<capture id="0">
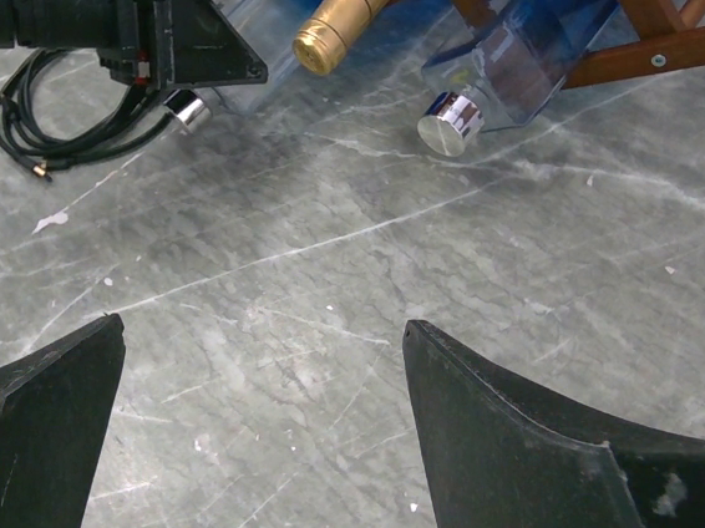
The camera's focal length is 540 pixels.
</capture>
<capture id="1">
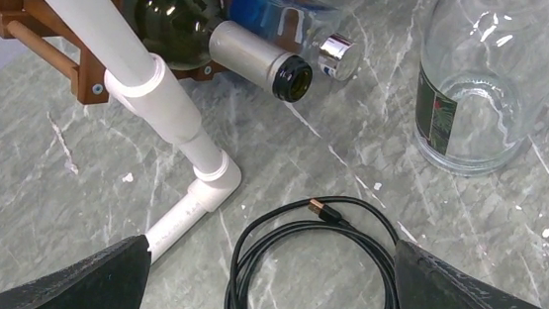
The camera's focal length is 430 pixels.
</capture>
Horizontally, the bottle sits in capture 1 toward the right.
